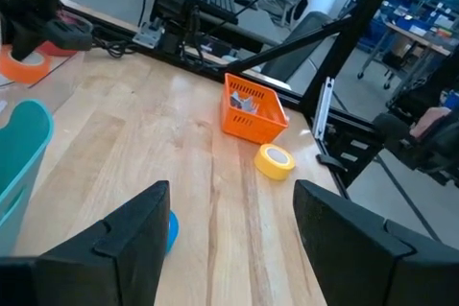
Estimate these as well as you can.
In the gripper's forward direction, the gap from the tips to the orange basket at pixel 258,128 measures 40.4 centimetres.
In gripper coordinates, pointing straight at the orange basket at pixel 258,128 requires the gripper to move down.
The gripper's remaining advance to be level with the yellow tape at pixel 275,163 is 33.5 centimetres.
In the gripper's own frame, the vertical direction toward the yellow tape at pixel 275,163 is down.
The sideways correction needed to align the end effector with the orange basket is 8.4 centimetres right.
